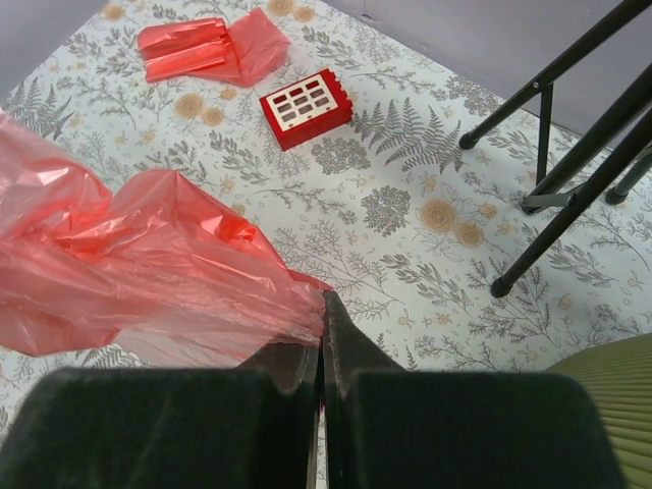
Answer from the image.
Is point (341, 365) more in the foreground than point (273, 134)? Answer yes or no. Yes.
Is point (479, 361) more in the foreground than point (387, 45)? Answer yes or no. Yes.
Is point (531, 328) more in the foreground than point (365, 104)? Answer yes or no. Yes.
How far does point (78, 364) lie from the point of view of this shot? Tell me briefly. Around 44.9 centimetres.
